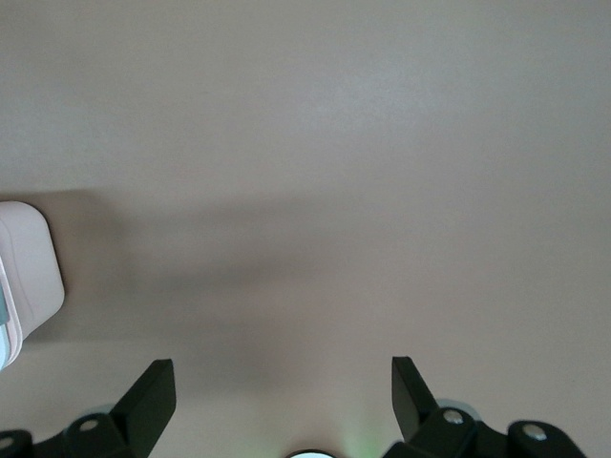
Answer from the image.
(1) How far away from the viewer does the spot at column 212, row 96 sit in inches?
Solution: Approx. 21.1 inches.
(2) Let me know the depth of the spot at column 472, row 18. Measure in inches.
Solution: Approx. 19.8 inches.
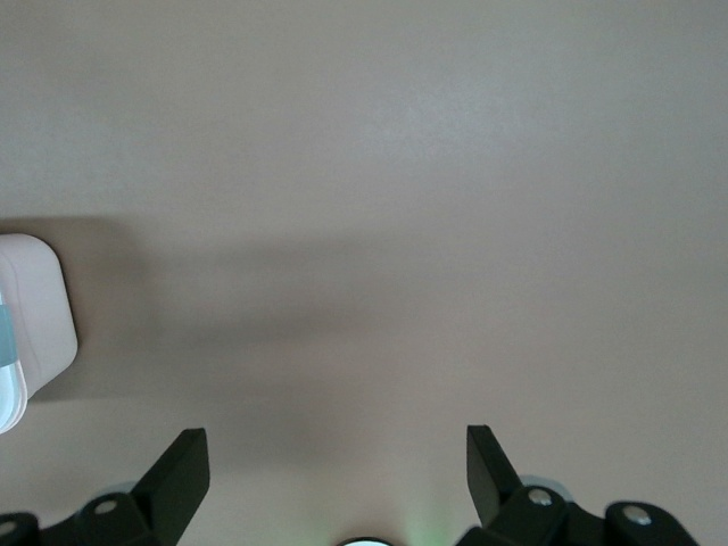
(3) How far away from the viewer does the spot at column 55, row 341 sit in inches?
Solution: Approx. 21.3 inches.
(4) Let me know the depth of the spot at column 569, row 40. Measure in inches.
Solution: Approx. 20.0 inches.
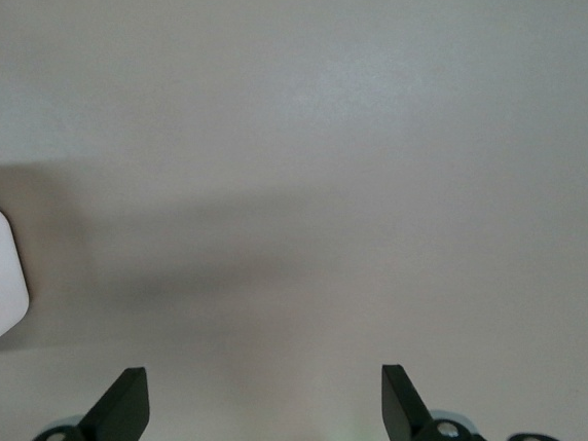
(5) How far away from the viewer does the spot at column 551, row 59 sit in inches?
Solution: Approx. 20.6 inches.
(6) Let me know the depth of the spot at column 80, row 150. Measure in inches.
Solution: Approx. 22.0 inches.
